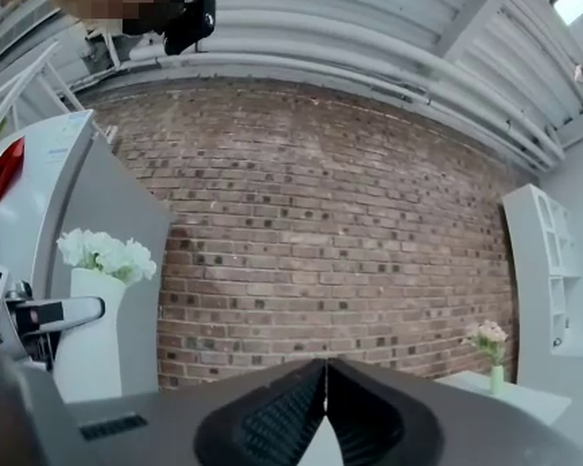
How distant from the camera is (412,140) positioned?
1199 millimetres

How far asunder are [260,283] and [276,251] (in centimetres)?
15.6

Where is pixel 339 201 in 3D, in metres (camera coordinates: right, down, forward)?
(0.240, -0.162, 0.996)

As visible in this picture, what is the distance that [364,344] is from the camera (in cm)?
78.8

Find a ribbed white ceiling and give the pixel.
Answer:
[341, 3]

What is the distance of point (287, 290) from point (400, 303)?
552 millimetres

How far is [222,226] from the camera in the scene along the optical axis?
91.5 cm

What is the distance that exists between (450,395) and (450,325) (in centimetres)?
119.2

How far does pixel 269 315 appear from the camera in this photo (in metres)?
0.813

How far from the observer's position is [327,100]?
122.8cm

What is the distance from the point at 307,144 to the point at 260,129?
27.5 cm

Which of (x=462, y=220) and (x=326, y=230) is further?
(x=462, y=220)

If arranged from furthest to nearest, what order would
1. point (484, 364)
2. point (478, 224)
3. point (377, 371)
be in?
point (478, 224)
point (484, 364)
point (377, 371)

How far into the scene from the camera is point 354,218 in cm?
97.2

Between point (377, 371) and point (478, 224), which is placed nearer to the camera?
point (377, 371)

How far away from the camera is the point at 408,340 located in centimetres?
79.6

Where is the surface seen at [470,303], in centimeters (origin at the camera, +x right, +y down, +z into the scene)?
(104.1, 40.4, 86.3)

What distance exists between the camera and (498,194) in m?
1.166
